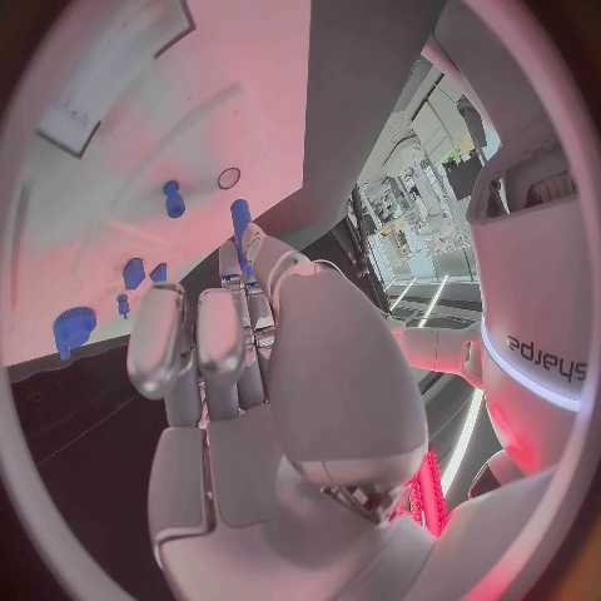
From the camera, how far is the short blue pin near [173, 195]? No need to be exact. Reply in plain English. About 9cm from the camera.
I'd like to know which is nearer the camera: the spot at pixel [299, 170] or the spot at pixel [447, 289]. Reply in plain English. The spot at pixel [299, 170], it seems.
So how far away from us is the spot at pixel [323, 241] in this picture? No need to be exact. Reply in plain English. 67cm.
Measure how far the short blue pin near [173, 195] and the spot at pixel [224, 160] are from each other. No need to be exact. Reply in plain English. roughly 5cm
